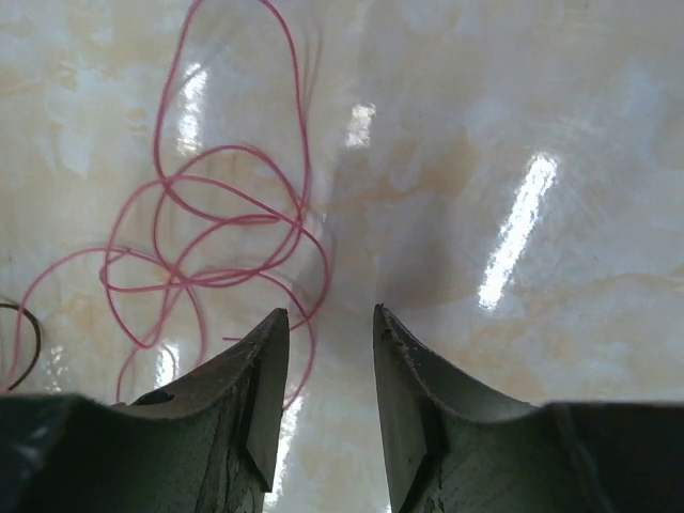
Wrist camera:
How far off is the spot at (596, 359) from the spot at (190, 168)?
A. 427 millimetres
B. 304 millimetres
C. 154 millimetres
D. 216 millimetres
C. 154 millimetres
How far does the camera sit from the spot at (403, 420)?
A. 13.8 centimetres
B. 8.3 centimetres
B. 8.3 centimetres
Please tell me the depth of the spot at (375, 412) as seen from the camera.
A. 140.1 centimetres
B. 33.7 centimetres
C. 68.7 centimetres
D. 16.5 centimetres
D. 16.5 centimetres
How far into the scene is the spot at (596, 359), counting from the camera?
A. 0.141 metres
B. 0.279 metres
A. 0.141 metres
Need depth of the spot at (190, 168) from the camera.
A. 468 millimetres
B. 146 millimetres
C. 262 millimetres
B. 146 millimetres
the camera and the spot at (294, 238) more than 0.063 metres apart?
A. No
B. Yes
B. Yes
